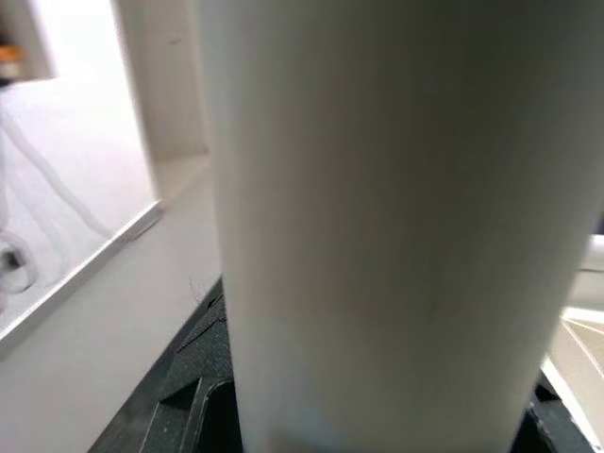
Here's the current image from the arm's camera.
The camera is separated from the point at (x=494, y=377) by 0.061 m.
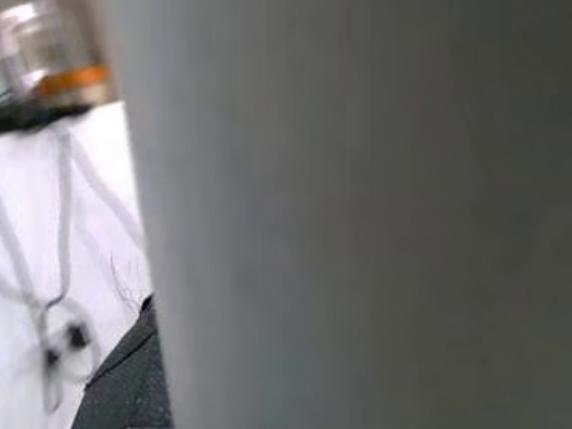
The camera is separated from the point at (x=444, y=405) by 0.055 m.
